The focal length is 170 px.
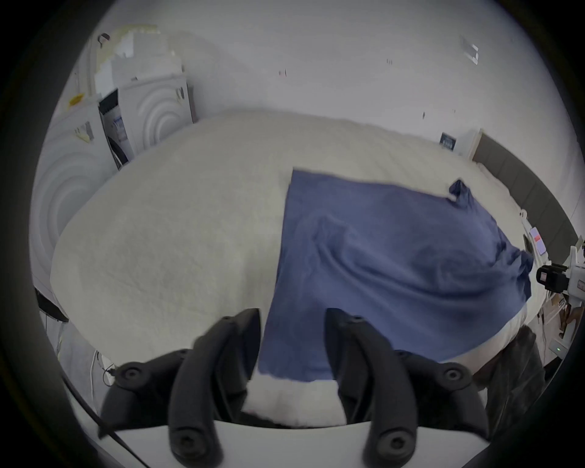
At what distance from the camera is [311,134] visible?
511 millimetres

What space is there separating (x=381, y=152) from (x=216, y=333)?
0.601 m

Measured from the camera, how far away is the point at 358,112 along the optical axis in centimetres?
88.2

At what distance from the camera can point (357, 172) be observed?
35.3 cm

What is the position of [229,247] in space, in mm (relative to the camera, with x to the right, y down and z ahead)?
(-79, 17, 208)

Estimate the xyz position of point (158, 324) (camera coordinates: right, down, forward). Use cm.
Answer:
(-14.7, 9.9, 13.4)

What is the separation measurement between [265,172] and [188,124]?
0.976 m

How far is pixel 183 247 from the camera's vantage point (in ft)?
0.665

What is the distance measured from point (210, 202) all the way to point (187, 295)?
158mm

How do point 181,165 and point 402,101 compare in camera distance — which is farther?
point 402,101

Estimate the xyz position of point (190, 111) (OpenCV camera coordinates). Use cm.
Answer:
(-65.9, -79.5, 80.2)

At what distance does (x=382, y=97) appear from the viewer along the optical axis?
77.0 cm

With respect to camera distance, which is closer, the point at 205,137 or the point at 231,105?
the point at 205,137

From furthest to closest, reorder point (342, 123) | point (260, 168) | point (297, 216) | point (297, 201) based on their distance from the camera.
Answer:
1. point (342, 123)
2. point (260, 168)
3. point (297, 201)
4. point (297, 216)

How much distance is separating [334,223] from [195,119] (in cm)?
133.4

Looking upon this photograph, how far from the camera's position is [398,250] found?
0.669ft

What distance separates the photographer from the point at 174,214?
243mm

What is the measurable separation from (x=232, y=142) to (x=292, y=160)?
8.64 inches

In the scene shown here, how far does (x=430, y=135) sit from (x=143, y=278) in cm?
162.2

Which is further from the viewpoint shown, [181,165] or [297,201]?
[181,165]

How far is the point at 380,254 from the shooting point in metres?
0.197

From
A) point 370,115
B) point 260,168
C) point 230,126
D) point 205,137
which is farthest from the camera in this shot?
point 370,115

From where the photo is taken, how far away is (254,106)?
2.972 ft
